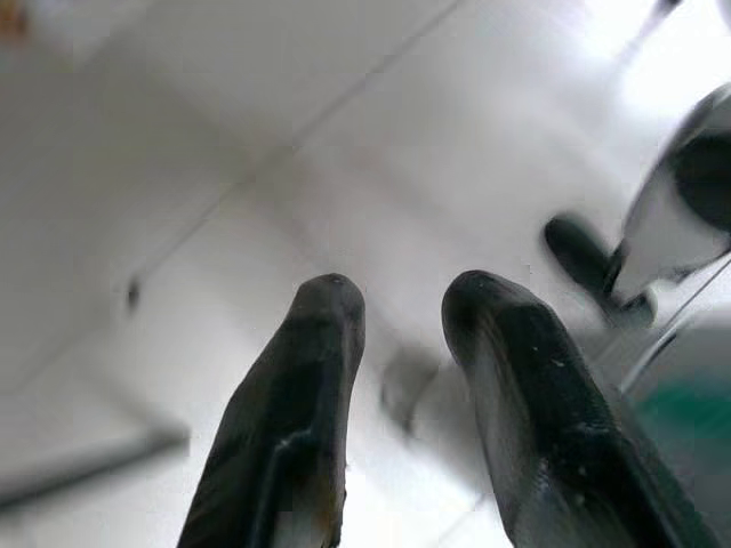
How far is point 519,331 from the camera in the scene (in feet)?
0.228

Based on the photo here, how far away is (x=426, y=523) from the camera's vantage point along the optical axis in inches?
21.05

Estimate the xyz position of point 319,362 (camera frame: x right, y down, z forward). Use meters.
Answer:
(-0.008, 0.013, 0.070)

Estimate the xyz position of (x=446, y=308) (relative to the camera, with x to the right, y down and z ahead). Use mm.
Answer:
(16, 8, 98)

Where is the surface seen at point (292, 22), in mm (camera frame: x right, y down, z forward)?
(-133, -435, 803)

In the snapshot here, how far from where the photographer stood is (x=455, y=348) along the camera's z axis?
0.309ft

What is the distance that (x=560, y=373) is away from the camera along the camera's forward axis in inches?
2.43

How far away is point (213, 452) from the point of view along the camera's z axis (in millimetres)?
67

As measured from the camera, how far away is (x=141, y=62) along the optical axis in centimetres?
86.4

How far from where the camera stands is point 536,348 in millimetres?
66

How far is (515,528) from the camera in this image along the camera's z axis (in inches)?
2.70

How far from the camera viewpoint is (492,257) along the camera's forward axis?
2.079 ft
